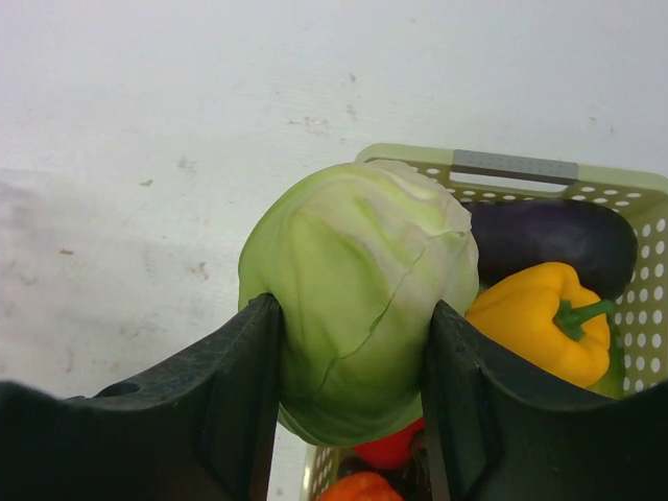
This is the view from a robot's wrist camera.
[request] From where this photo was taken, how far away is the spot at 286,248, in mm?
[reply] 127 mm
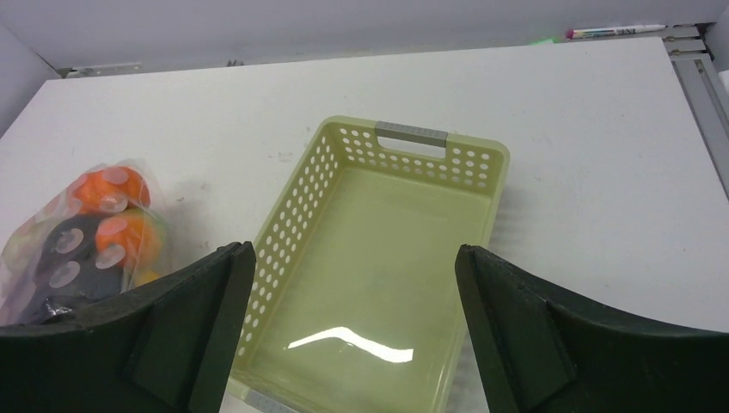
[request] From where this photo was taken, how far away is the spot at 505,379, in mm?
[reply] 102 mm
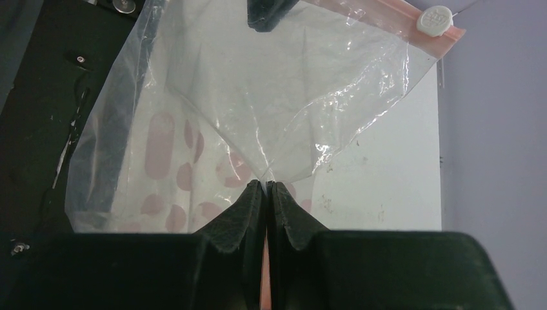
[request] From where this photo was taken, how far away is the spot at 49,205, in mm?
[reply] 329 mm
